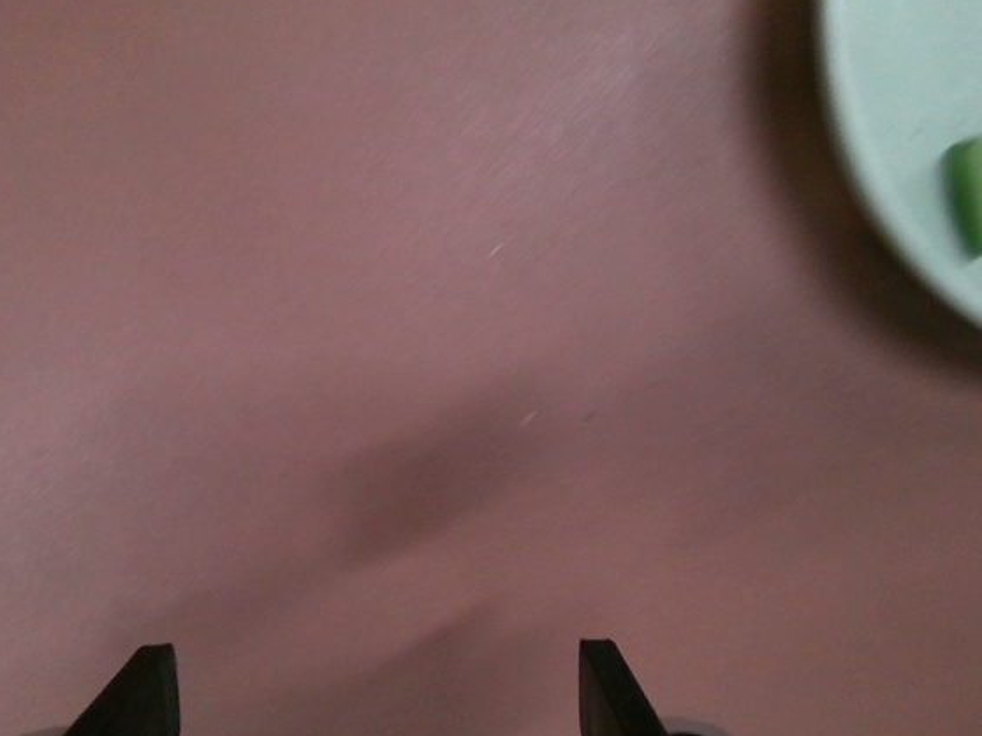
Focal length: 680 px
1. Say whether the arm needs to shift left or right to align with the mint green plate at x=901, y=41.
Right.
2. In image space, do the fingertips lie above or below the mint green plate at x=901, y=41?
Below.
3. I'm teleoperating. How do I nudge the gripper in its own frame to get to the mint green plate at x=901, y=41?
Right by 0.142 m, then up by 0.156 m, then forward by 0.037 m.
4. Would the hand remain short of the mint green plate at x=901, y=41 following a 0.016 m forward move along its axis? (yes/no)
Yes.
